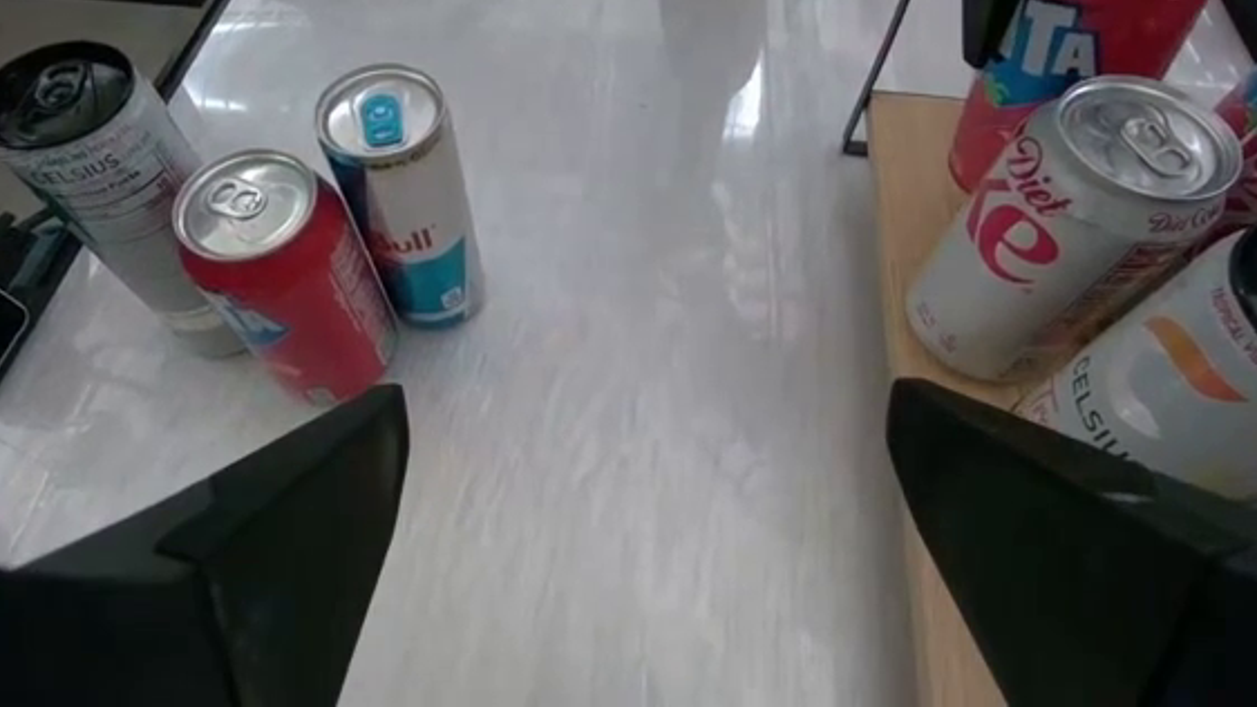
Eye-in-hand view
1. Should a person facing the camera turn right to look at the silver lid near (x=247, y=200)?
Yes
2. Measuring in pixels up from the bottom edge of the photo, is the red can near (x=271, y=244) at a greater height than the slim silver-and-blue aluminium can near (x=385, y=124)?
No
